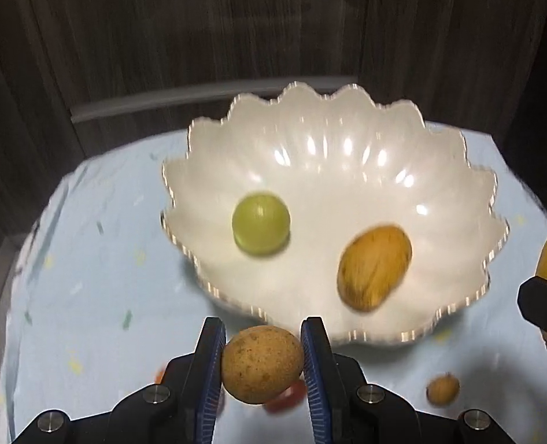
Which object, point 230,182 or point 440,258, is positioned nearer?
point 440,258

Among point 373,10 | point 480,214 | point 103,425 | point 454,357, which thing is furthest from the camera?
point 373,10

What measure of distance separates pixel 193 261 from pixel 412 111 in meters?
0.269

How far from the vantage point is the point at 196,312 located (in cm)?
26.5

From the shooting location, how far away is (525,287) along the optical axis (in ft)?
0.376

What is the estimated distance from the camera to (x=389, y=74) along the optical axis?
642 millimetres

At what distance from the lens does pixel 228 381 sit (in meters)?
0.101

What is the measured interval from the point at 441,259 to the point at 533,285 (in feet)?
0.576

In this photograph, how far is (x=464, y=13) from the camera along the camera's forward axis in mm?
531

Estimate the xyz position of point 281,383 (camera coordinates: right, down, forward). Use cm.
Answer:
(0.3, 5.0, 10.2)

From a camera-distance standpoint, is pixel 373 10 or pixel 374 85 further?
pixel 374 85

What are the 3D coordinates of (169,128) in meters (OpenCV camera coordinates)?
(-0.209, -0.191, 0.682)

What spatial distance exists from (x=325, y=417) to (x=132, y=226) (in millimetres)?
294

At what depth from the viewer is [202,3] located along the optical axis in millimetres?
506

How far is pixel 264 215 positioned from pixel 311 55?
0.453 metres

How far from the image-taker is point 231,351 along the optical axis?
4.05 inches

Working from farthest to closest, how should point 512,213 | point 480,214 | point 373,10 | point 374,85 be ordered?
point 374,85 → point 373,10 → point 512,213 → point 480,214

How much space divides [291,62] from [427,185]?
0.399 metres

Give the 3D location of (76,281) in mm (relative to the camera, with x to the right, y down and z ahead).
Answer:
(-175, 52, 278)

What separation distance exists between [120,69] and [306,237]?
0.502 metres

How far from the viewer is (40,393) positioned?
207 mm

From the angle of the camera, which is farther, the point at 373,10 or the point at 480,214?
the point at 373,10

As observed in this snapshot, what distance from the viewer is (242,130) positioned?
34.9 centimetres
